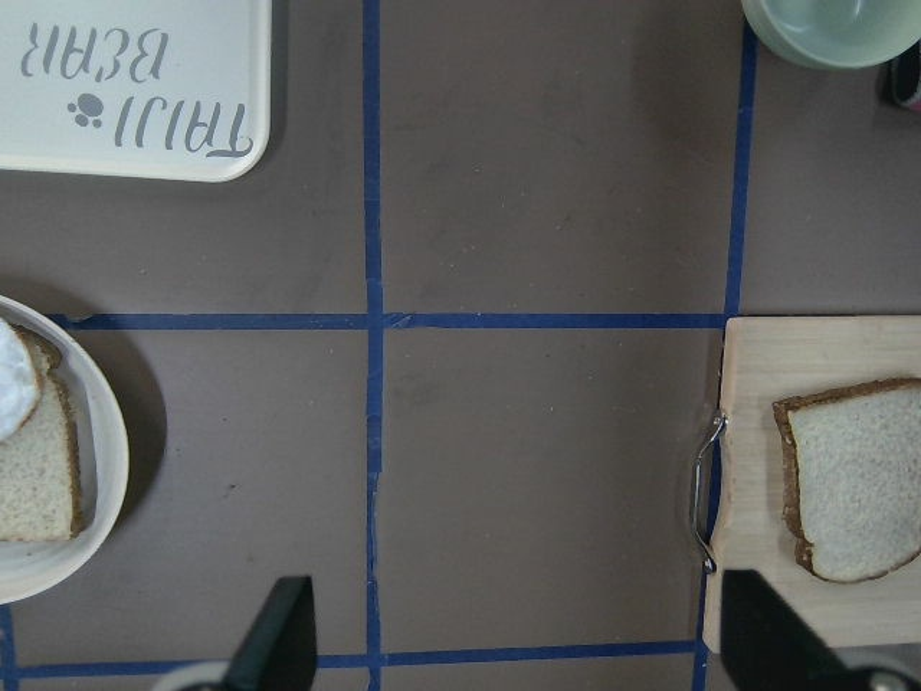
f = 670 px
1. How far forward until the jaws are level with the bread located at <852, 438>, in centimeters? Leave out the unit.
28.1
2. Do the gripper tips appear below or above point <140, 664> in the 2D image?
above
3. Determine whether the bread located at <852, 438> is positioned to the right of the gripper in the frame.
yes
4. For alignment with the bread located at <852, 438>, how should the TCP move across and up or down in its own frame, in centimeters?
right: 24.7 / down: 3.0
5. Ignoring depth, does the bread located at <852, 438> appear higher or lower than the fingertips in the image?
higher
